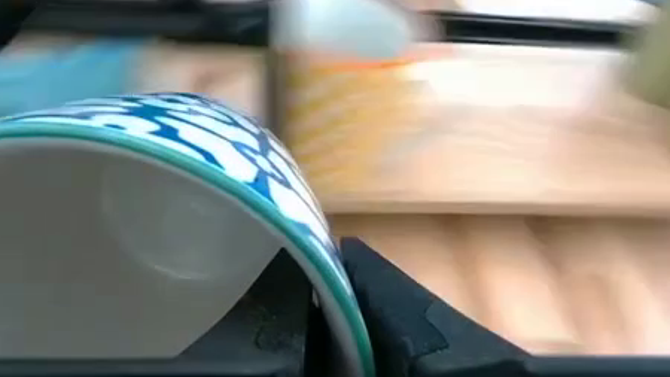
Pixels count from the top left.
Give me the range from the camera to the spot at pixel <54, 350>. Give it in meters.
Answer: 0.134 m
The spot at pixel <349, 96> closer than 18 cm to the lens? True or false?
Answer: false
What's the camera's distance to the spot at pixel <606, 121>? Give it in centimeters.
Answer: 39.5 cm
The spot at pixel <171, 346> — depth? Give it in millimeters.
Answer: 155 mm
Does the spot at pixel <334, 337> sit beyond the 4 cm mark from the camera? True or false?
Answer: true
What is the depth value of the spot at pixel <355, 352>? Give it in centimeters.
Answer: 7.5 cm
